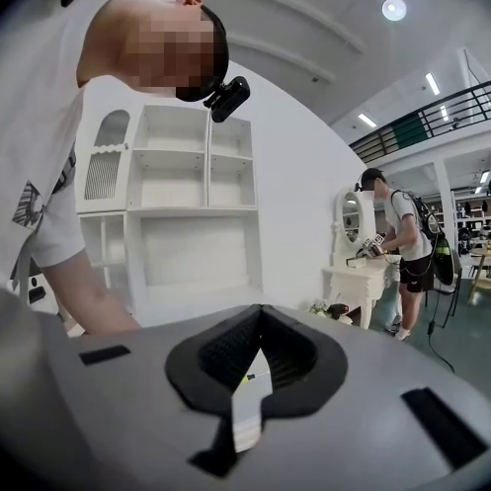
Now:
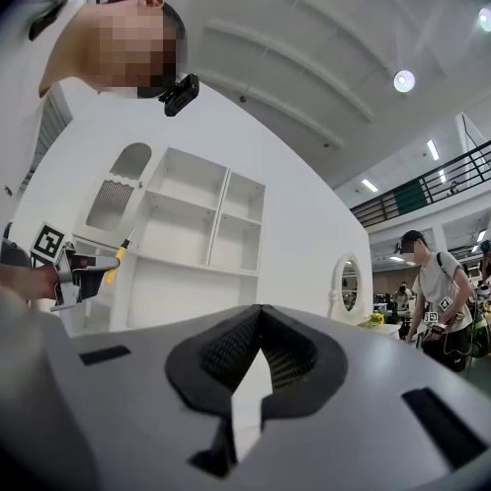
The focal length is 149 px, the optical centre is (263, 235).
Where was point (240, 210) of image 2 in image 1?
[229, 151]
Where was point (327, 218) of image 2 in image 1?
[322, 152]
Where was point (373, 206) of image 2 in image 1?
[372, 141]
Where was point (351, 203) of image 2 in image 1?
[349, 139]
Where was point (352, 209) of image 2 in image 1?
[351, 145]
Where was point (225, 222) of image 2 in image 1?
[216, 165]
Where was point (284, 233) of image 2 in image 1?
[278, 169]
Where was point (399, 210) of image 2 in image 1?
[399, 144]
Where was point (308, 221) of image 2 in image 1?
[302, 156]
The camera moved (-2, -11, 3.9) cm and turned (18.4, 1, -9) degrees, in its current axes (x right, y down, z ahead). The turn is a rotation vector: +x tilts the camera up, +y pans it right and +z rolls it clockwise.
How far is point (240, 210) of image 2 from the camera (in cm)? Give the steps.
Match in image 1: (229, 151)
Lens distortion: too large to triangulate
Depth by eye ≈ 114.1 cm
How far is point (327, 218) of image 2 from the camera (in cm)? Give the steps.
Match in image 1: (322, 152)
Lens distortion: too large to triangulate
Depth by eye ≈ 161.8 cm
